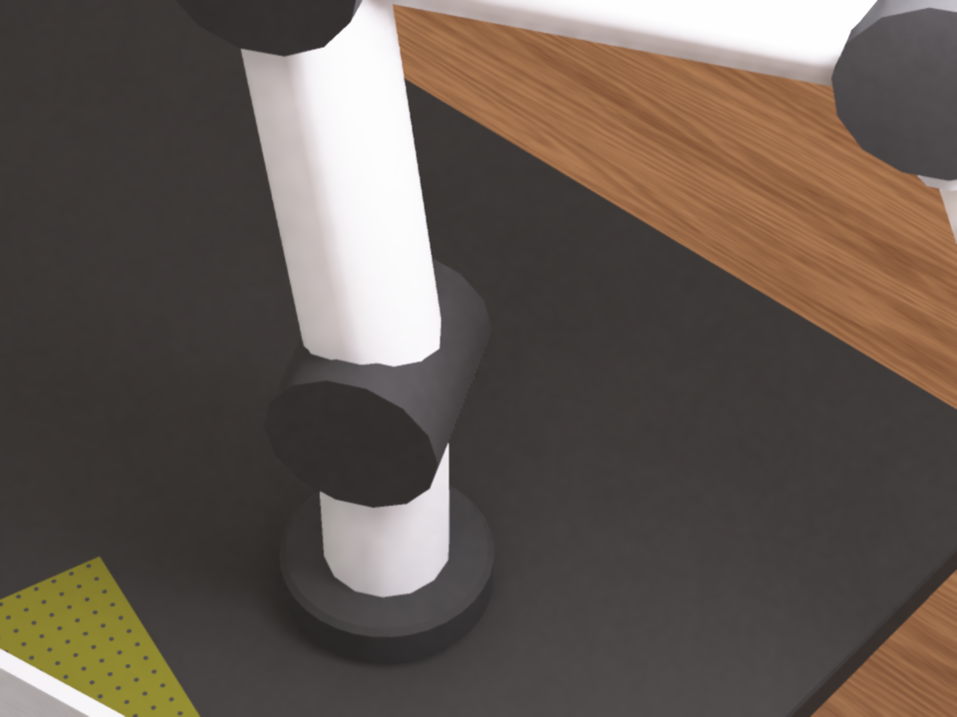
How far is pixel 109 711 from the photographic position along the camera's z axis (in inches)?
51.22

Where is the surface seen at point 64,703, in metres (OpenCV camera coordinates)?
(-0.229, 0.191, 1.306)

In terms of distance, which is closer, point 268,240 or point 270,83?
point 270,83

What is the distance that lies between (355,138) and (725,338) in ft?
1.739

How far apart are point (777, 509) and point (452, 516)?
22.0cm

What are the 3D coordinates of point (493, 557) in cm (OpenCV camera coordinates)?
(1.0, 12.7, 150.3)

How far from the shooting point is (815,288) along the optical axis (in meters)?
2.882

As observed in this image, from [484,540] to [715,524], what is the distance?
16.1cm

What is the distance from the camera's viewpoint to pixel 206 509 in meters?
1.560

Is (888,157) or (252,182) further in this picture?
(252,182)

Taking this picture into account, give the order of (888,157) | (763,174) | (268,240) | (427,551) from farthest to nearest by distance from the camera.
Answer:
(763,174) > (268,240) > (427,551) > (888,157)

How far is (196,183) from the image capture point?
178.2cm

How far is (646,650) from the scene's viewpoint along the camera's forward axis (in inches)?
58.30

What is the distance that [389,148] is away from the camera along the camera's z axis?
1.227 meters

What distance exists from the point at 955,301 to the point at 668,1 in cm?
181.5

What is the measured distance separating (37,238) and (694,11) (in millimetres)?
753

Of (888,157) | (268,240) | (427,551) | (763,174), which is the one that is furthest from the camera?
(763,174)

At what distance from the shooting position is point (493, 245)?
1736 mm

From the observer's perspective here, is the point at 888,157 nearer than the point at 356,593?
Yes

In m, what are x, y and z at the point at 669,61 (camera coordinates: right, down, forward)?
(0.257, -0.401, 3.185)

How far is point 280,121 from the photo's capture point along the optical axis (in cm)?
120.5

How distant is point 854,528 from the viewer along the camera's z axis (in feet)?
5.087

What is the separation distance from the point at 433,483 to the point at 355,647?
4.97 inches
